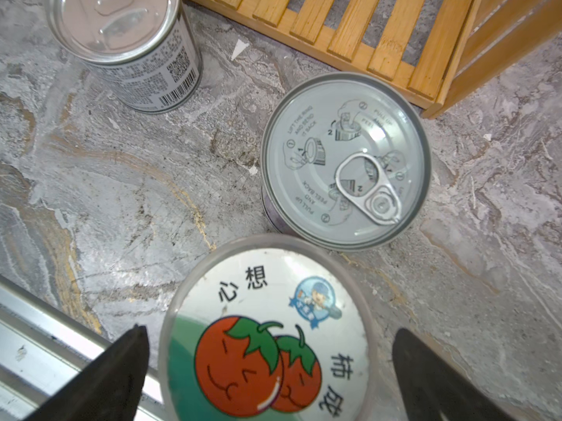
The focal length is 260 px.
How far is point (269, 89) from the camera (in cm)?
20.7
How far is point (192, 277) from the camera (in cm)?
10.2
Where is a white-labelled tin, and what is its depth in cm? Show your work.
Pixel: (114, 8)
Edges: (69, 50), (183, 13)
Apparent size = sqrt((183 - 69)^2 + (50 - 13)^2) = 120 px
Actual size: about 6.7 cm
Depth = focal length * actual size / apparent size = 260 * 6.7 / 120 = 14.5 cm
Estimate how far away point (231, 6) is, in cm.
19.5
